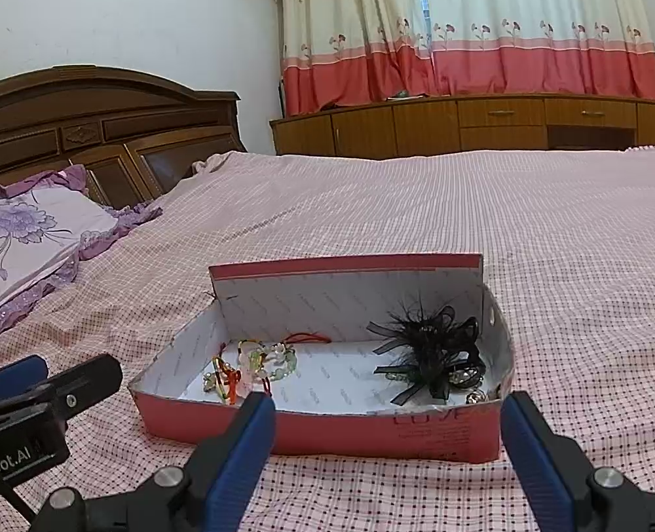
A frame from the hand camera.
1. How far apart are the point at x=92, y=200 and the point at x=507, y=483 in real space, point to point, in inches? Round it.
Looks like 47 in.
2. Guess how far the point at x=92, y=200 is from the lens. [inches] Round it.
Its depth is about 40 in.
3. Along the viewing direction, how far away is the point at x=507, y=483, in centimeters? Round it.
About 19 cm.
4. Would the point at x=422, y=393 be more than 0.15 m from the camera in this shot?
yes
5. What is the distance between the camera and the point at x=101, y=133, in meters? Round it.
Maybe 1.18 m.
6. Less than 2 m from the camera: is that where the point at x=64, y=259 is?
yes
